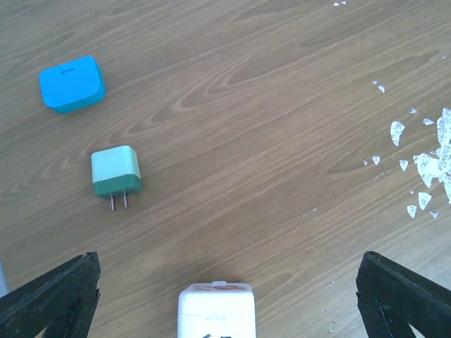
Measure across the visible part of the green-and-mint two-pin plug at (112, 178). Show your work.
True size ≈ 4.3 cm
Edges: (93, 182), (139, 174)
Apparent size = sqrt((139 - 93)^2 + (182 - 174)^2) = 47 px
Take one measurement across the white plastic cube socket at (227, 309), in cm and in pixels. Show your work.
True size ≈ 5.5 cm
Edges: (178, 309), (254, 309)
Apparent size = 254 - 178 = 76 px
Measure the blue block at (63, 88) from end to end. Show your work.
True size ≈ 6.8 cm
Edges: (42, 95), (101, 76)
Apparent size = sqrt((101 - 42)^2 + (95 - 76)^2) = 62 px
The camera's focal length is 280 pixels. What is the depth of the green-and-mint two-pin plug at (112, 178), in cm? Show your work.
Depth = focal length * true size / apparent size = 280 * 4.3 / 47 = 25.6 cm
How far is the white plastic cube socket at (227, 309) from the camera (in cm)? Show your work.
Depth = focal length * true size / apparent size = 280 * 5.5 / 76 = 20.3 cm
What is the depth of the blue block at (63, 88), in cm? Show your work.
Depth = focal length * true size / apparent size = 280 * 6.8 / 62 = 30.7 cm
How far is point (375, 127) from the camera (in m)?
0.290
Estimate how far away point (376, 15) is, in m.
0.328
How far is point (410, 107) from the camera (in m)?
0.293
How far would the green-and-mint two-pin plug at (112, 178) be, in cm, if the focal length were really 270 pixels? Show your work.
Depth = focal length * true size / apparent size = 270 * 4.3 / 47 = 24.7 cm
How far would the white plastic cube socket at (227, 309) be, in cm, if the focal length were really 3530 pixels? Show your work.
Depth = focal length * true size / apparent size = 3530 * 5.5 / 76 = 255.5 cm
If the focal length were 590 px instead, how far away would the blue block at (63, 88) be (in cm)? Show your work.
Depth = focal length * true size / apparent size = 590 * 6.8 / 62 = 64.7 cm
